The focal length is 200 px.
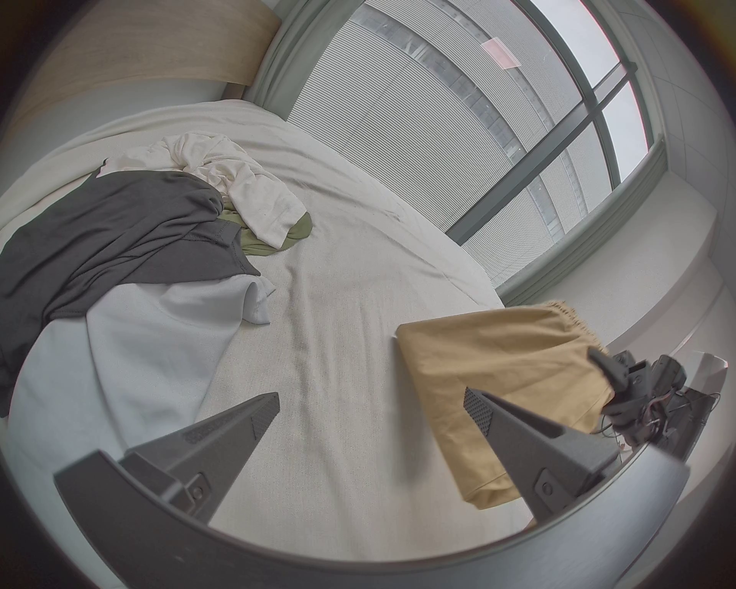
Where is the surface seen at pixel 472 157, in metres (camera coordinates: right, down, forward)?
(0.667, -0.875, 1.019)

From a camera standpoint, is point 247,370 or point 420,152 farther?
point 420,152

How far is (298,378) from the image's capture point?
19.4cm

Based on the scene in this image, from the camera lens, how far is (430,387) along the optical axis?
0.684ft

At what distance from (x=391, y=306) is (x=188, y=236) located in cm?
32.2

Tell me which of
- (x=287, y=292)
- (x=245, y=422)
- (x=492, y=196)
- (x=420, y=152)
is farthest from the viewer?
(x=492, y=196)

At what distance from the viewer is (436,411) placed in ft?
0.621

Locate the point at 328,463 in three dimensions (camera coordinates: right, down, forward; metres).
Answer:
(-0.038, 0.164, 0.154)

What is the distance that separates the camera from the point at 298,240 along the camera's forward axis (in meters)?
0.320

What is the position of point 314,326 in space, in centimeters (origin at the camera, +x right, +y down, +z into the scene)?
(-6.7, 4.0, 24.4)

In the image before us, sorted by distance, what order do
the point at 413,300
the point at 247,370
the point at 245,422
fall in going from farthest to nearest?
the point at 413,300 → the point at 247,370 → the point at 245,422

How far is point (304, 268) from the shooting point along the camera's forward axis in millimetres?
289

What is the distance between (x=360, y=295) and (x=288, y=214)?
0.182m

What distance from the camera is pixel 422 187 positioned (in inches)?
45.76

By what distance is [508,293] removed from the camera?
151.7cm

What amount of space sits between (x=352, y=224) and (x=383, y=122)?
35.86 inches

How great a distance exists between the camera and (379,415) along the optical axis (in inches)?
8.72

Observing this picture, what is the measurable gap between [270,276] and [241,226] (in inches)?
3.16

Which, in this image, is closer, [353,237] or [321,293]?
[321,293]

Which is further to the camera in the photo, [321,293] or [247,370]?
[321,293]

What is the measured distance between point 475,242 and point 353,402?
1.492m

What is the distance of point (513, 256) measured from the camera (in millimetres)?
1418

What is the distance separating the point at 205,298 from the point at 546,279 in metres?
2.130
